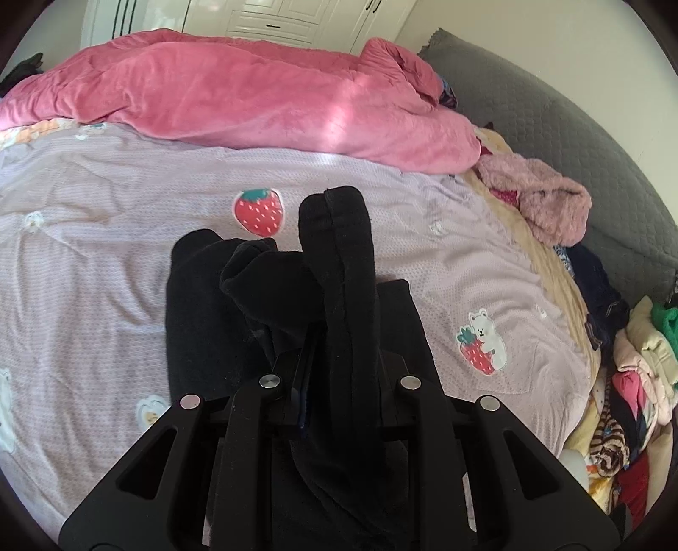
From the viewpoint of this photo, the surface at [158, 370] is sixteen centimetres away.
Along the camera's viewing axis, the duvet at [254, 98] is thirty centimetres out.
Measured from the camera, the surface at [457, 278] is thirty-five centimetres away.
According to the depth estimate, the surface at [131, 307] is eighteen centimetres from the camera.
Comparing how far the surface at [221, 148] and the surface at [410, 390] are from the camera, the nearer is the surface at [410, 390].
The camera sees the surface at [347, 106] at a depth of thirty-four centimetres.
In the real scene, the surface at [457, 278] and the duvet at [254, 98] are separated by thirty-nine centimetres, point to point.
